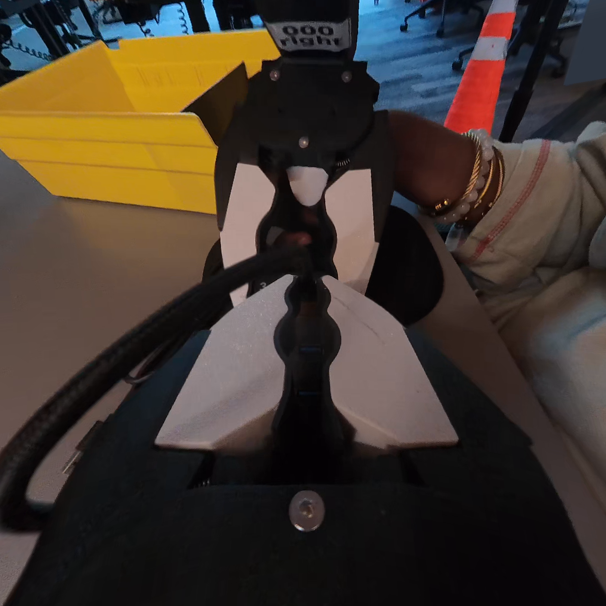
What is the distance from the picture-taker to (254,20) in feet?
8.411

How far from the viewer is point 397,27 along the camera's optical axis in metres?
2.849

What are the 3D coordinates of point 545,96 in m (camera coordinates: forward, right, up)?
(1.809, 1.485, 1.262)

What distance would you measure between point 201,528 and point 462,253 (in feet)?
0.937

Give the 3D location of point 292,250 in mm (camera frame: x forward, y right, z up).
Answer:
(123, -4, 21)

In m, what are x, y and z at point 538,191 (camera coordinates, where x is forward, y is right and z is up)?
(0.232, 0.185, 0.088)

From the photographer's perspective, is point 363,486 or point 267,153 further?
point 267,153

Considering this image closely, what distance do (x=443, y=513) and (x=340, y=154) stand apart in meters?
0.171

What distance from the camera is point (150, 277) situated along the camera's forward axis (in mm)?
275

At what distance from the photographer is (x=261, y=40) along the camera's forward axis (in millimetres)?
351

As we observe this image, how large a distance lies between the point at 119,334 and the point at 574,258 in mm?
390

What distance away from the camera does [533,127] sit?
1626 millimetres

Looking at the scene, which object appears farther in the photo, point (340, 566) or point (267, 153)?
point (267, 153)

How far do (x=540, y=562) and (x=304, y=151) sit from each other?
17.9 cm

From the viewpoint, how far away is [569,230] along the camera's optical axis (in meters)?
0.243

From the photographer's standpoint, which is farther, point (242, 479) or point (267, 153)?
point (267, 153)

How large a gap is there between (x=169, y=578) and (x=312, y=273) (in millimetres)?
112

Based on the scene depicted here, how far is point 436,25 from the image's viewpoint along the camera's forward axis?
8.956 ft

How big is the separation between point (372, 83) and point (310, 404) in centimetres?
18.3

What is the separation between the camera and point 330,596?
0.133 feet

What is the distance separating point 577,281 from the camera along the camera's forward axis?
0.236m
